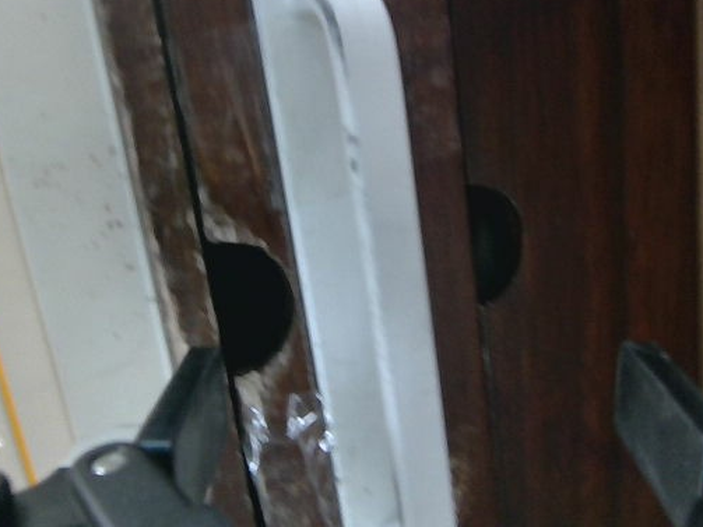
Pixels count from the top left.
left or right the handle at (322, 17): left
